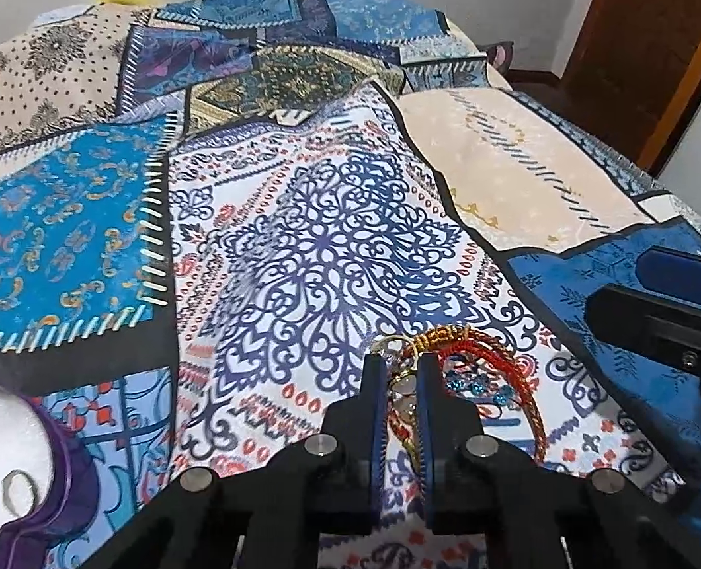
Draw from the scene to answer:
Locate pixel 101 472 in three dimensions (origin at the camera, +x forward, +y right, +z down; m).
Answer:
(0.142, -0.114, 0.084)

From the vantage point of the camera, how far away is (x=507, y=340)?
15.2cm

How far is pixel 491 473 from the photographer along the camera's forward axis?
0.070 meters

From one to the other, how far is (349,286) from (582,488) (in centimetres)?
11.5

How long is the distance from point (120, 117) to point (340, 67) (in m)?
0.251

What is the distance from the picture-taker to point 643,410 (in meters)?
0.115

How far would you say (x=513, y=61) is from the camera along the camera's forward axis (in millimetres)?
1736

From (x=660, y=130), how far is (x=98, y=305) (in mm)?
1339

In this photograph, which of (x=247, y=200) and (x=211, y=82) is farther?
(x=211, y=82)

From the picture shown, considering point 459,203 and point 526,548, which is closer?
point 526,548

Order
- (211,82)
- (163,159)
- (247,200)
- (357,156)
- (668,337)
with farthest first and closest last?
(211,82)
(163,159)
(247,200)
(357,156)
(668,337)

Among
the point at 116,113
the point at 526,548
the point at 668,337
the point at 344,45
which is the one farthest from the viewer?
the point at 344,45

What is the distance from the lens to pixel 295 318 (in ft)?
0.493

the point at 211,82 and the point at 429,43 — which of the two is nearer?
the point at 211,82

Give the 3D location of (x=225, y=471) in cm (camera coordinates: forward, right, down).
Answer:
(11.7, -4.1, 6.0)

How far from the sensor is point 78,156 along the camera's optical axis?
0.931 ft

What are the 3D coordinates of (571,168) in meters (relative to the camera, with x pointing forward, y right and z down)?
(0.266, 0.165, -0.088)

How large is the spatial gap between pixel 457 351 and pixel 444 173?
4.84 inches

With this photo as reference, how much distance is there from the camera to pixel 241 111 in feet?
1.144

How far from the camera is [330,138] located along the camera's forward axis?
23.1 cm

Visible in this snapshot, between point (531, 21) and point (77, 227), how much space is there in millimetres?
2092

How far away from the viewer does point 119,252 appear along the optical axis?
0.693ft

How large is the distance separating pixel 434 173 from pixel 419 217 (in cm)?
3.7
